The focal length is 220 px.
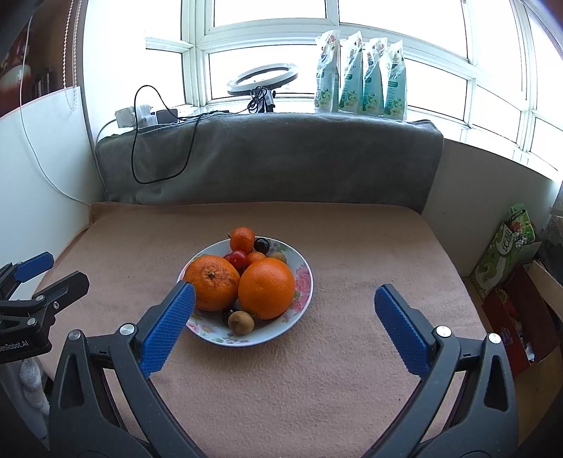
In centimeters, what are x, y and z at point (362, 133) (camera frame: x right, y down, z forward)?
(14.3, -15.8, 34.6)

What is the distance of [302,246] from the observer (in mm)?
355

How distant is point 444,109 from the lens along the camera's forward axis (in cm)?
88.1

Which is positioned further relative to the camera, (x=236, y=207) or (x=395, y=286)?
(x=236, y=207)

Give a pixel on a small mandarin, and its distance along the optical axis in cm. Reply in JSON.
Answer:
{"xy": [241, 240], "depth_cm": 29.3}

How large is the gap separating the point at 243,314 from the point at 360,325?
0.459 feet

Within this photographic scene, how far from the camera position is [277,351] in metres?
0.208

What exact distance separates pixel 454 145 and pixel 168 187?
62.8cm

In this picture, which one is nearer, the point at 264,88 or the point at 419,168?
the point at 419,168

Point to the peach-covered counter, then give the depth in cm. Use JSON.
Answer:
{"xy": [352, 254], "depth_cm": 33.4}

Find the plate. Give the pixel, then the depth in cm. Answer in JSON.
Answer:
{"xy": [302, 282], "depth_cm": 26.5}

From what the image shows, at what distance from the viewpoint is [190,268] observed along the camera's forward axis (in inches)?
9.32

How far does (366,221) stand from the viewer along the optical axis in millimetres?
396

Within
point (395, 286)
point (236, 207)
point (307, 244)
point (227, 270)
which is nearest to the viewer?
point (227, 270)

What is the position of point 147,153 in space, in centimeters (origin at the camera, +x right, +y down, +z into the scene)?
(-28.8, -14.7, 38.2)

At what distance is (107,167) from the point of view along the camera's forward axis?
424 mm

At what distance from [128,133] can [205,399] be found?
0.545 meters

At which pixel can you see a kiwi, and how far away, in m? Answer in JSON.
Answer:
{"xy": [241, 321], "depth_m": 0.203}

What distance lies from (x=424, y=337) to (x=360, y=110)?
0.556m

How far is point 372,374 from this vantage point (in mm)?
174

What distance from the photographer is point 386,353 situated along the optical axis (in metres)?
0.193

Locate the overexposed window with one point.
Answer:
(267,39)
